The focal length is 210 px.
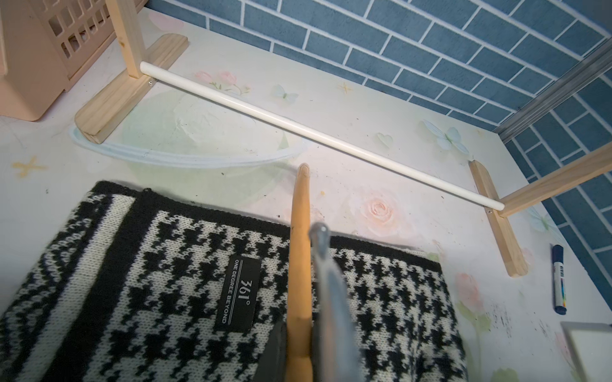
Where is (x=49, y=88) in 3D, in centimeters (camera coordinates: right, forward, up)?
(-25.3, 21.8, 11.3)

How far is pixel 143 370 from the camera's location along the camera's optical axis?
0.140 m

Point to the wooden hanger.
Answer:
(300, 247)

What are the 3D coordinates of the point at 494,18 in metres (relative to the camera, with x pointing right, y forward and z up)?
(0.372, 0.409, 0.333)

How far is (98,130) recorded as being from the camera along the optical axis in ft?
0.715

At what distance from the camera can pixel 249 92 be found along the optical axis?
335 millimetres

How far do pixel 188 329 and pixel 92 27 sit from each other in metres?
0.363

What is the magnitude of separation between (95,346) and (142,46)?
0.980 ft

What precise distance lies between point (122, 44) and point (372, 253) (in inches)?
13.95

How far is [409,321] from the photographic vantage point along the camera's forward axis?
0.694 ft

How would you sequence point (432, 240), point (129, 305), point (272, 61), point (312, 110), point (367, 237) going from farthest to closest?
point (272, 61)
point (312, 110)
point (432, 240)
point (367, 237)
point (129, 305)

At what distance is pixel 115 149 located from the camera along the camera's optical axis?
224mm

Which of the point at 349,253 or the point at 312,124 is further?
the point at 312,124

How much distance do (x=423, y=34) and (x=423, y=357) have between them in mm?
554

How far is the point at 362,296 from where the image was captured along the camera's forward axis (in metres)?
0.210

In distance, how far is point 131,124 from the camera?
0.797 ft

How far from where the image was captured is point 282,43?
1.398 ft

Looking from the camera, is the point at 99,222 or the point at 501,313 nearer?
the point at 99,222
